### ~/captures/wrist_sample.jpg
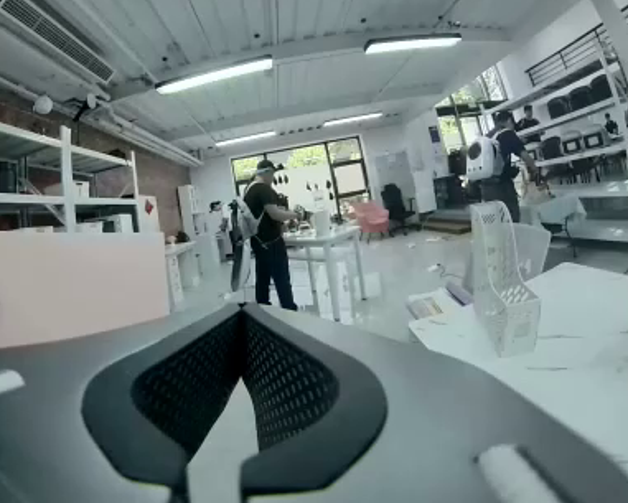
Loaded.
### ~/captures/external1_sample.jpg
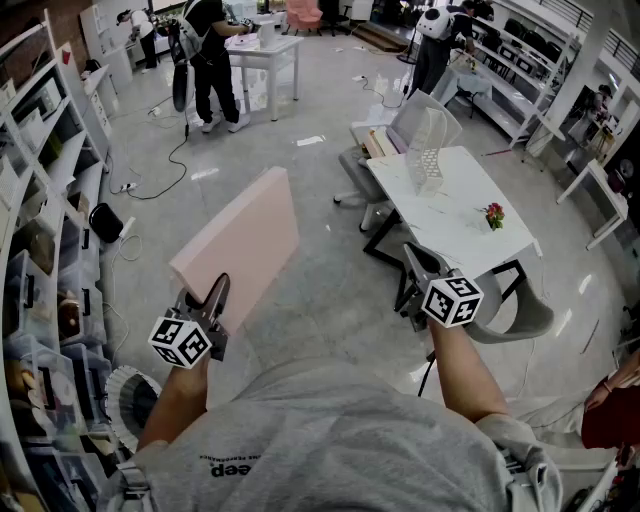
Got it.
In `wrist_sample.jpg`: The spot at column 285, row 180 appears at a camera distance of five hundred four centimetres.
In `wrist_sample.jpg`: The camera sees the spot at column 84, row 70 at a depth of one hundred nineteen centimetres.
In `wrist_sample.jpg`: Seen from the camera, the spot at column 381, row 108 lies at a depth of four hundred sixty-two centimetres.
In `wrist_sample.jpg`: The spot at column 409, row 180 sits five hundred sixty-six centimetres from the camera.
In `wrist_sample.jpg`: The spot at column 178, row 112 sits three hundred eleven centimetres from the camera.
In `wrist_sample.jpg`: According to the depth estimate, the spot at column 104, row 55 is one hundred thirty-two centimetres from the camera.
